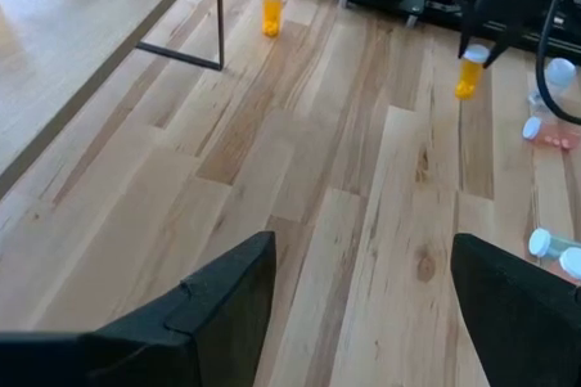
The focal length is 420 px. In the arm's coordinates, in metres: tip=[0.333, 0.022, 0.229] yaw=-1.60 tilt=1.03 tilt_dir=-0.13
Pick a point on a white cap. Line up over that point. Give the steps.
White cap: at (579, 265)
Where the gripper would land: below the picture
Error right in the picture ≈ 0.223 m
Error up in the picture ≈ 0.105 m
Picture right, in the arm's axes = (cos(yaw), sin(yaw)) = (cos(-1.60), sin(-1.60)) = (-0.029, -1.000)
Picture up, in the arm's axes = (-sin(yaw), cos(yaw)) = (1.000, -0.029)
Move = error right × picture right + error up × picture up = 0.223 × (-0.029, -1.000) + 0.105 × (1.000, -0.029) = (0.099, -0.226) m
Target = tip + move = (0.333, 0.022) + (0.099, -0.226) = (0.432, -0.204) m
Distance to move = √(0.099² + (-0.226)²) = 0.247 m
Lined up before the move (within 0.02 m)? 0.247 ≥ 0.02, so no
